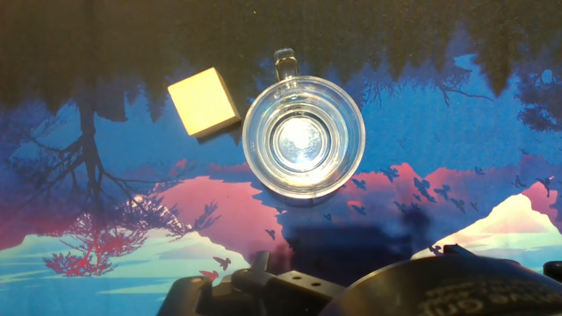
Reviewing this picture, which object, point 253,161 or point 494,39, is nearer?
point 253,161

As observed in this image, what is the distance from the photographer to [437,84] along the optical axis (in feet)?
1.386

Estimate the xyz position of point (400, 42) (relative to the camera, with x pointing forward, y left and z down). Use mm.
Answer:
(422, -121, -124)

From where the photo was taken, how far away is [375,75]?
422mm

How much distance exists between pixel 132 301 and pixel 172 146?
0.565 ft

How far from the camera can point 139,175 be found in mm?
425

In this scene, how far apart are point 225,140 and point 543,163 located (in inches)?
13.40

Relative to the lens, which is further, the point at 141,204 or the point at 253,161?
the point at 141,204

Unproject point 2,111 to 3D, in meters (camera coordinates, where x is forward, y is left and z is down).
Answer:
(0.424, 0.304, -0.052)

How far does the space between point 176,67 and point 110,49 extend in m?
0.072

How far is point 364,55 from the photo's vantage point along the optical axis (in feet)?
1.385

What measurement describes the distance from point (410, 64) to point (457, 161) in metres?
0.114

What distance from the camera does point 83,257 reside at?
16.81 inches

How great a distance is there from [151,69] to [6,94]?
15.7 centimetres

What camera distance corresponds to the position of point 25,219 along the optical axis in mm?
426

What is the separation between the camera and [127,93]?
1.389 feet

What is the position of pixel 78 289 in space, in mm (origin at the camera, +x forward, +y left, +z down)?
(428, 223, 139)

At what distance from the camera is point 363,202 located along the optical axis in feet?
1.394

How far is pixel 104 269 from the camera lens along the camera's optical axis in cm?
42.7

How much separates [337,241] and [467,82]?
0.218 meters
